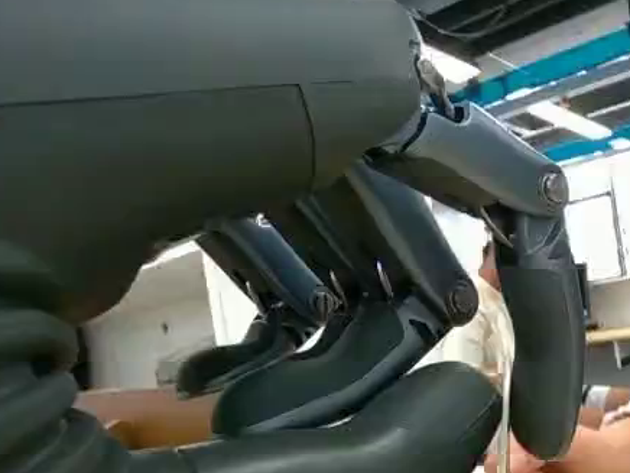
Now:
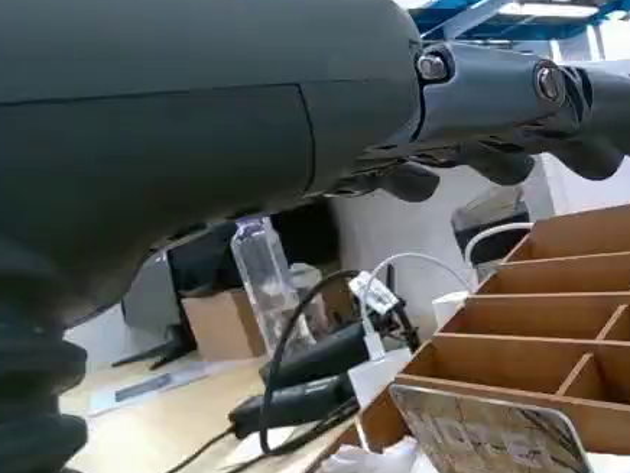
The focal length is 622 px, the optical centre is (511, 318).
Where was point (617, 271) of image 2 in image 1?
out of view
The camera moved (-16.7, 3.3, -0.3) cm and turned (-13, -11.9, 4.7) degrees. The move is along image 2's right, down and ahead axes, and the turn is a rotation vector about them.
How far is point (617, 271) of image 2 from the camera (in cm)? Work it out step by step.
Same point in image 1: out of view, so can't triangulate
Depth by eye ≈ 25.9 cm
